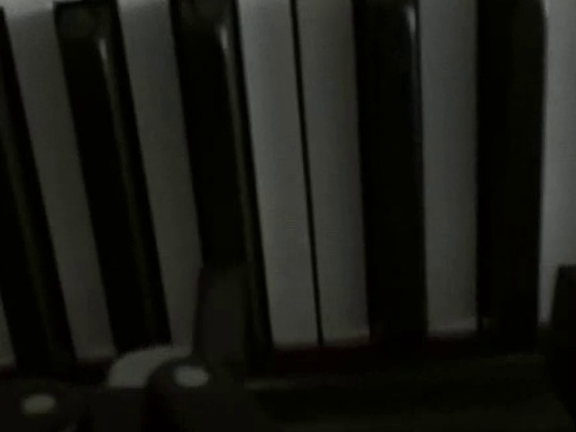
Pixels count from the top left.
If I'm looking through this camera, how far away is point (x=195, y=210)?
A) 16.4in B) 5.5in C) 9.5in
C
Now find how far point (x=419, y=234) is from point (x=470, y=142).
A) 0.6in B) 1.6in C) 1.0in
C
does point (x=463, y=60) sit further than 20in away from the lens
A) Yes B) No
B
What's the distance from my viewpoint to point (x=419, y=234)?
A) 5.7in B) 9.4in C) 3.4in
B
